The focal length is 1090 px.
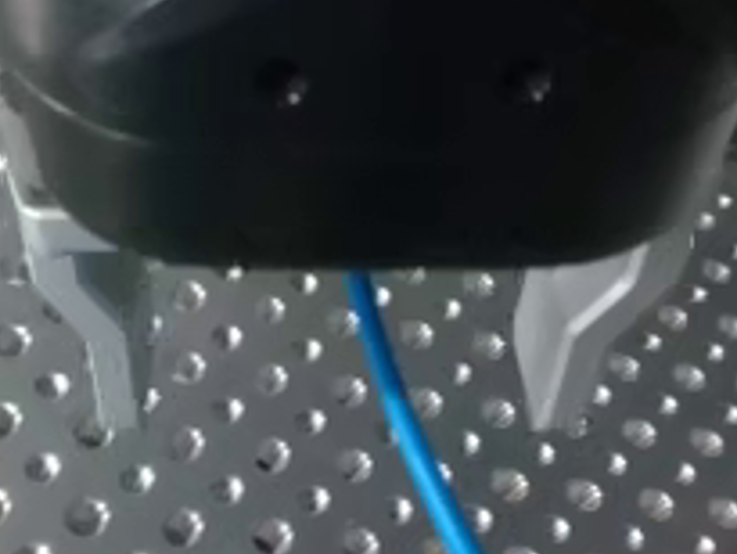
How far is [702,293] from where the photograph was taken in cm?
32.9

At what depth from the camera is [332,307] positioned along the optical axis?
0.27 meters

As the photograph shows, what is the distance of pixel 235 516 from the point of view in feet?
0.75

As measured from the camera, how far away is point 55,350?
236mm

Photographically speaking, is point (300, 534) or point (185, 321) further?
point (185, 321)

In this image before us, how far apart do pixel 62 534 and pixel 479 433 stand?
0.10 metres

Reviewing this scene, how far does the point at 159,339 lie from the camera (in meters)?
0.25

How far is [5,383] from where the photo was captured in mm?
227

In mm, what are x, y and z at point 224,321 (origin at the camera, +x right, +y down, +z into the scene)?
(-34, 11, 258)

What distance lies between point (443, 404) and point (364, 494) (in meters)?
0.04

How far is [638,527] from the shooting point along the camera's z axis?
269 millimetres

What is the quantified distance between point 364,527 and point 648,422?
0.09 metres

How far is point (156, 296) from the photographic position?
0.836ft

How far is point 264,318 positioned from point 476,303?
0.199 ft

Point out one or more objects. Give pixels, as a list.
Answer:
- blue cable (422, 476)

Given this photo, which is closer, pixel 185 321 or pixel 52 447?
pixel 52 447

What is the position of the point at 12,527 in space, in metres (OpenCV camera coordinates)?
(-0.071, 0.050, 0.209)
